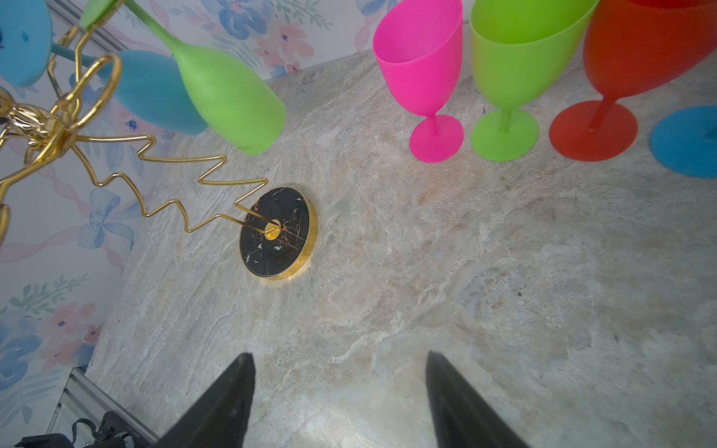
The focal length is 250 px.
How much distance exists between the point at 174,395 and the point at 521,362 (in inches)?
21.10

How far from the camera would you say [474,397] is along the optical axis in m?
0.068

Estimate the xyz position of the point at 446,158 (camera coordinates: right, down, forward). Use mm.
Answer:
(152, -87, 356)

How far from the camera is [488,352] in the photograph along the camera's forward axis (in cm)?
27.1

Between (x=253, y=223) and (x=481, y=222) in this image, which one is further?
(x=253, y=223)

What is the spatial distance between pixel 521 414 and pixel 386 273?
0.188 metres

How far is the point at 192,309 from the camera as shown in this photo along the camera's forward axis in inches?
19.30

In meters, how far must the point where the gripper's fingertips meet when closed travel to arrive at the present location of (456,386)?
0.042

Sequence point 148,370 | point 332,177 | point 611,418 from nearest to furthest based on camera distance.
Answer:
point 611,418 < point 332,177 < point 148,370

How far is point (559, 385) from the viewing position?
0.240 metres

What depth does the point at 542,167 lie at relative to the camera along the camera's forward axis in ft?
0.986

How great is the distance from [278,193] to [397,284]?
0.837 ft

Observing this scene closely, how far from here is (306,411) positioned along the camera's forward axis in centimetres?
33.8

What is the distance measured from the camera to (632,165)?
26.5 centimetres

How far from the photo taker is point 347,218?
0.399 meters

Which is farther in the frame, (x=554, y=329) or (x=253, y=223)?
(x=253, y=223)

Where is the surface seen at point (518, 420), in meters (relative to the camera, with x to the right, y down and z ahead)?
(0.176, 0.181, 0.245)

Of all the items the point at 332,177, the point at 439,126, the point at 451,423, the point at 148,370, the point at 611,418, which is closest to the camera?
the point at 451,423

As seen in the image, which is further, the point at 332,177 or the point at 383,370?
the point at 332,177

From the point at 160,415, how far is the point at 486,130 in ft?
2.249

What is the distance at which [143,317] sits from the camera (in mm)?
549

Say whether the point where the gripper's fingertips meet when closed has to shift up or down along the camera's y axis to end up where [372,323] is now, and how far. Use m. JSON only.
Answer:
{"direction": "down", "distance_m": 0.075}

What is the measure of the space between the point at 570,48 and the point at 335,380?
39.5 centimetres

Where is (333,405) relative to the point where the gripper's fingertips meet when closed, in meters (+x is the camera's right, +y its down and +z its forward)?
(-0.006, 0.170, 0.231)

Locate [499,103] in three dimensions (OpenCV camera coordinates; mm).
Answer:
(162, -114, 253)

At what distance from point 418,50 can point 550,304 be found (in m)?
0.292

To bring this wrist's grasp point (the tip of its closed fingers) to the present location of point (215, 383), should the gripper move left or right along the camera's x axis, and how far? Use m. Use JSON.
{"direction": "left", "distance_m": 0.037}
